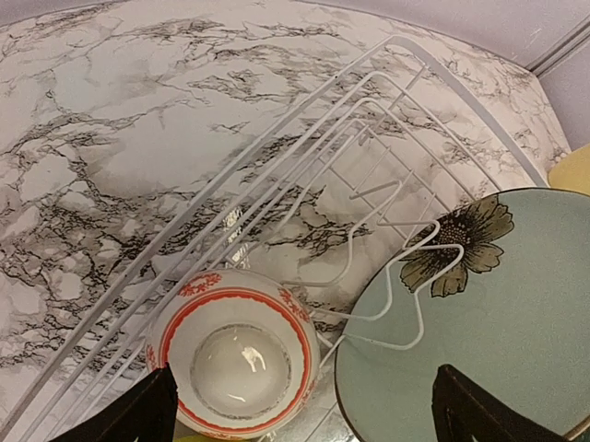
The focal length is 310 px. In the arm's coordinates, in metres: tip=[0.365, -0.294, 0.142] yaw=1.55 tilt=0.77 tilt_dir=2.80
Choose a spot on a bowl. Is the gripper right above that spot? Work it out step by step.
Bowl: pixel (236, 340)
Going straight down, the gripper lands at: (275, 367)
Error right in the image ≈ -0.018 m
Error up in the image ≈ 0.014 m
Image right, in the arm's axes = (cos(yaw), sin(yaw)) = (cos(1.55), sin(1.55)) = (0.021, 1.000)
Image up, in the arm's axes = (-sin(yaw), cos(yaw)) = (-1.000, 0.021)
Move = error right · image right + error up · image up = -0.018 · (0.021, 1.000) + 0.014 · (-1.000, 0.021) = (-0.014, -0.018) m
Goal = tip + move = (0.365, -0.294) + (-0.014, -0.018) = (0.351, -0.312) m
Length of the move = √((-0.014)² + (-0.018)²) = 0.023 m
Lined up (within 0.02 m)? 0.023 ≥ 0.02, so no
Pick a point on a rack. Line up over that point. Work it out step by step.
Rack: pixel (351, 110)
Going straight down, the gripper lands at: (275, 367)
Error right in the image ≈ 0.095 m
Error up in the image ≈ 0.227 m
Image right, in the arm's axes = (cos(yaw), sin(yaw)) = (cos(1.55), sin(1.55)) = (0.021, 1.000)
Image up, in the arm's axes = (-sin(yaw), cos(yaw)) = (-1.000, 0.021)
Move = error right · image right + error up · image up = 0.095 · (0.021, 1.000) + 0.227 · (-1.000, 0.021) = (-0.225, 0.100) m
Goal = tip + move = (0.365, -0.294) + (-0.225, 0.100) = (0.140, -0.194) m
Length of the move = √((-0.225)² + 0.100²) = 0.246 m
Lined up to begin with (within 0.02 m)? 0.246 ≥ 0.02, so no
